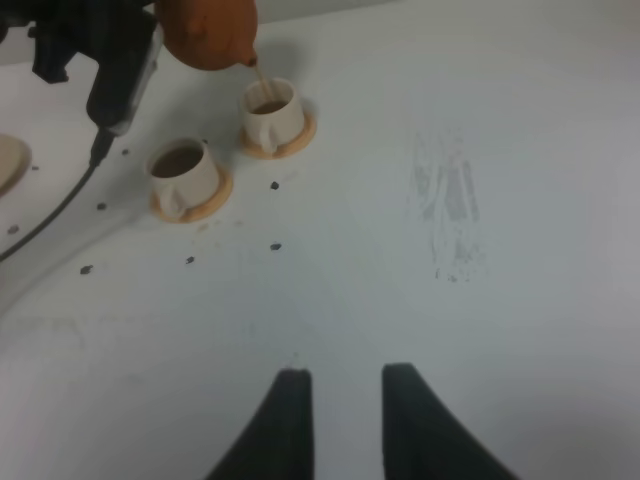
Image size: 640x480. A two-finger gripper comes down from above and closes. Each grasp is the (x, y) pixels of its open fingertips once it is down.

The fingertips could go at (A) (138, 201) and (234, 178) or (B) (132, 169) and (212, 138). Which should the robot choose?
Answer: A

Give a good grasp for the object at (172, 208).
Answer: [[146, 204], [229, 167]]

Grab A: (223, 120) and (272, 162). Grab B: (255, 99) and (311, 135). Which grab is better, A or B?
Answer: B

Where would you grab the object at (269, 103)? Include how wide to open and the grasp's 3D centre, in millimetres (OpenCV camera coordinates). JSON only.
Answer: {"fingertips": [[234, 134], [313, 110]], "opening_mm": 77, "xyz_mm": [-41, -113, 564]}

